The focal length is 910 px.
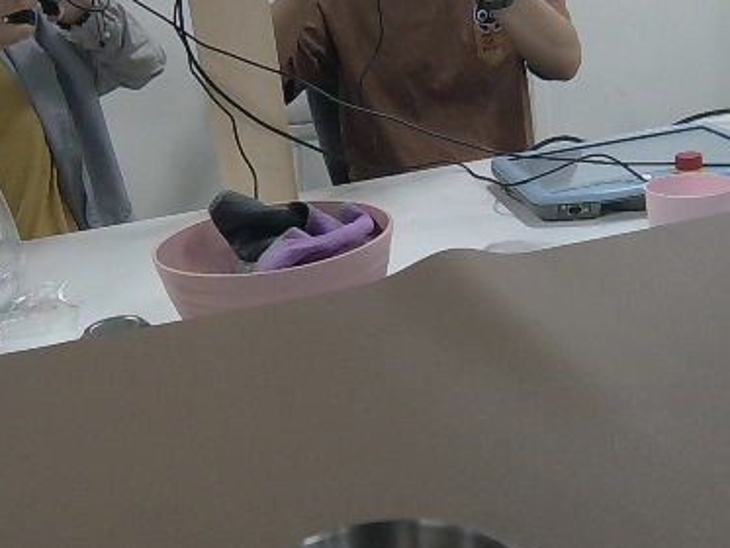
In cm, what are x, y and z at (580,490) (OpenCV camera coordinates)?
(8.1, 8.2, 34.7)

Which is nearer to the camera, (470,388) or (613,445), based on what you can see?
(613,445)

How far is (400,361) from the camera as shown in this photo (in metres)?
0.472

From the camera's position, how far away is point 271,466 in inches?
15.35

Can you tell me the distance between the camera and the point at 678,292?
1.677 ft

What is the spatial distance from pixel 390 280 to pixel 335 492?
0.234 meters

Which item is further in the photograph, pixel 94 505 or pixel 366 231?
pixel 366 231

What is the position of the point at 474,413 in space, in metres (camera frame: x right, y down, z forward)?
(0.049, 0.063, 0.411)

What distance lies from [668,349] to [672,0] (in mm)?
2478

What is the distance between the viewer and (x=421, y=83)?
4.804 feet

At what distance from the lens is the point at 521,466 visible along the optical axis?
36.7cm

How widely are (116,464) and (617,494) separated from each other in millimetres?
215

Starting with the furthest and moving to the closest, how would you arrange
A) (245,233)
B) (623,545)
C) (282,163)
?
(282,163) → (245,233) → (623,545)

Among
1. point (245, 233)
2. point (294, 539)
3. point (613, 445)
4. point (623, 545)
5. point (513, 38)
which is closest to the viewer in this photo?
point (623, 545)

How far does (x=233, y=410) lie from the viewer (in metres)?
0.443

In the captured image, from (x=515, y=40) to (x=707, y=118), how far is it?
1.029ft

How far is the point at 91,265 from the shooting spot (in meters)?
1.057

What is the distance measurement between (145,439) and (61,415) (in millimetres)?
60

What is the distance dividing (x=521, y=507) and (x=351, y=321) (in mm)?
207

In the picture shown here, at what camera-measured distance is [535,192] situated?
1017 millimetres

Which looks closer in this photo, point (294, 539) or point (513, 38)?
point (294, 539)

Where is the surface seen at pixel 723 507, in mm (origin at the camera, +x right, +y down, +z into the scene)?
(127, 83, 327)

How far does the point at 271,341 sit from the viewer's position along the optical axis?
1.686 feet
